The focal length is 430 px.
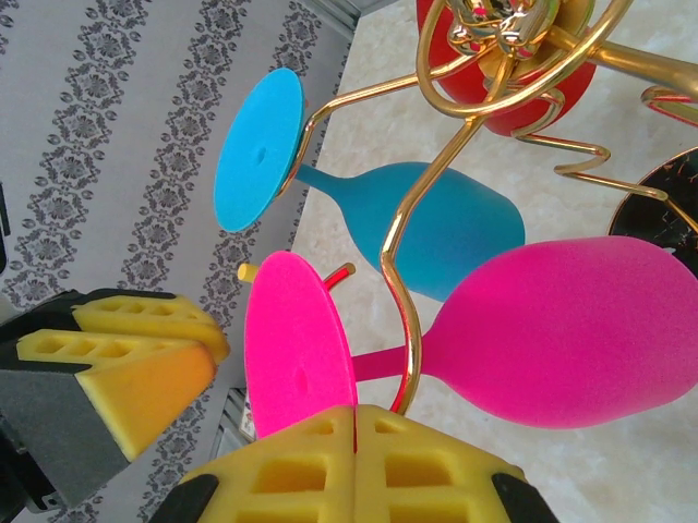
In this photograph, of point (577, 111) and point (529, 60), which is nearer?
point (529, 60)

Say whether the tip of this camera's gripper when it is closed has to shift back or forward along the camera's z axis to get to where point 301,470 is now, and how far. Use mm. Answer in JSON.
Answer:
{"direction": "back", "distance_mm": 22}

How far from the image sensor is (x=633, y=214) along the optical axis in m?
0.331

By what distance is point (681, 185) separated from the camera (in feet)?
1.016

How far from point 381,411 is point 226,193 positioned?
14.8 cm

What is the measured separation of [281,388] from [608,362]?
3.95 inches

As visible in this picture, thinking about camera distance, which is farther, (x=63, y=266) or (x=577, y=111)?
(x=63, y=266)

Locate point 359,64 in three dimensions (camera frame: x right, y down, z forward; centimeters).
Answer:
(1.7, -33.7, 71.4)

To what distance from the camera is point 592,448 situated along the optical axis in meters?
0.333

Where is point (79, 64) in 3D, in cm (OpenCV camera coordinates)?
(-37.0, -27.6, 58.1)

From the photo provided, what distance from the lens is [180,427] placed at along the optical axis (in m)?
0.760

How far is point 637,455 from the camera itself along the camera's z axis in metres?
0.311

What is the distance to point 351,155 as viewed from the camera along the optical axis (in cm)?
67.5

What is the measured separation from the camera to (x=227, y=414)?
0.795 m

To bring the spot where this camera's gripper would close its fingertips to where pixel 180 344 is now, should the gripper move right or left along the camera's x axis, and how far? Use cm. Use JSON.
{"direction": "left", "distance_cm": 6.0}

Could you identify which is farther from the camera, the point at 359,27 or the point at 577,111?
the point at 359,27

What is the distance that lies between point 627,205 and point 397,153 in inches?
12.46

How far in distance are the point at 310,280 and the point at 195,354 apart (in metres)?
0.066

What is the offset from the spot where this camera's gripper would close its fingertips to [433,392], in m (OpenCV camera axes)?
(0.090, 0.101, 0.366)

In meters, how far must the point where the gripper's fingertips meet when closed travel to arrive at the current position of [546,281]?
0.077

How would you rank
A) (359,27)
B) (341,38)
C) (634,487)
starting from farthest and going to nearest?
(341,38)
(359,27)
(634,487)

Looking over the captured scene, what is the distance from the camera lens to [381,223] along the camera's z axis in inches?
8.73

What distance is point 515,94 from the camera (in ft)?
0.357

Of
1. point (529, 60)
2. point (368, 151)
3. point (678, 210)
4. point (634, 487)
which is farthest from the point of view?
point (368, 151)

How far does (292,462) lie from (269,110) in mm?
162

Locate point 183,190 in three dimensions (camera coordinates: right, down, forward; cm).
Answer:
(-26.9, -12.4, 69.5)

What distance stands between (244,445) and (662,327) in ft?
2.333
